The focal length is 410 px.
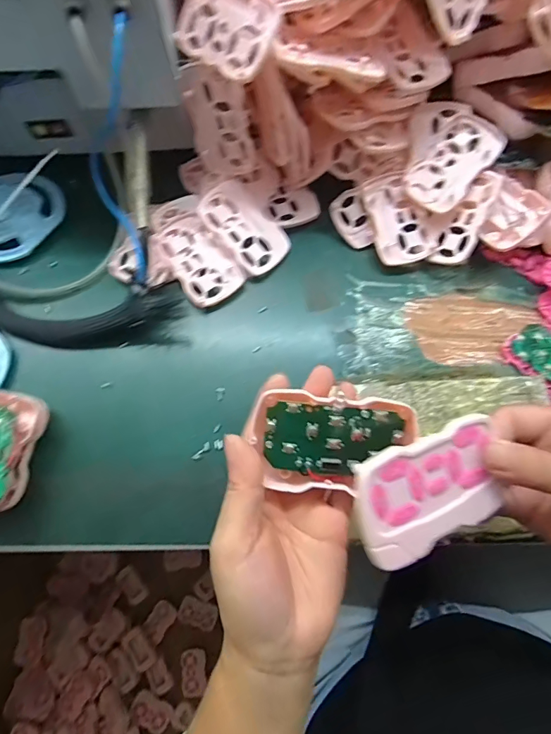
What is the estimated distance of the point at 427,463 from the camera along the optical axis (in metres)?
0.198

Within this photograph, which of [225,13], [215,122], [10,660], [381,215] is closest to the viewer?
[225,13]

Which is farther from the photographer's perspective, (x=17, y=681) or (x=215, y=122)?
(x=17, y=681)

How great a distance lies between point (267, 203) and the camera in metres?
0.411

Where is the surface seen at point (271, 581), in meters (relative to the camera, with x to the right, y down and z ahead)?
(-0.002, 0.102, 0.196)

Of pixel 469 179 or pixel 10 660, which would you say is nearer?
pixel 469 179

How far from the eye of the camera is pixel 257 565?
7.68 inches

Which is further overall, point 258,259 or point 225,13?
point 258,259

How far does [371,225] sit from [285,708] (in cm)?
37.6

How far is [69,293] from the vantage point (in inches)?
15.35

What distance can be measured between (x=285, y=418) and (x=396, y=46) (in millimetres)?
332

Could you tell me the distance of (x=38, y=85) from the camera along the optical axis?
36.8 cm

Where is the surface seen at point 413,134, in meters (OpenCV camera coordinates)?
(0.130, -0.219, 0.390)

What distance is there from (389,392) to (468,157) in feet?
0.762

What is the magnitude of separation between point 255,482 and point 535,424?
0.530ft

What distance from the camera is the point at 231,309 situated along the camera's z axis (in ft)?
1.291

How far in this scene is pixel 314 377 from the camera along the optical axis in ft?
0.776

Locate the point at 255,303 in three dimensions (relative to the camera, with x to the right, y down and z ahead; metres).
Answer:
(-0.019, -0.060, 0.396)

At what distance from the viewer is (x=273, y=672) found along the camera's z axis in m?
0.197

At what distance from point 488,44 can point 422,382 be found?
305 millimetres

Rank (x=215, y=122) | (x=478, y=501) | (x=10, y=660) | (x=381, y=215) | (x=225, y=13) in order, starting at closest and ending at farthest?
(x=478, y=501), (x=225, y=13), (x=215, y=122), (x=381, y=215), (x=10, y=660)

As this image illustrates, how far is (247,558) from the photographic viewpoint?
0.195 metres

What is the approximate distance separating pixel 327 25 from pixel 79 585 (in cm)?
110.0
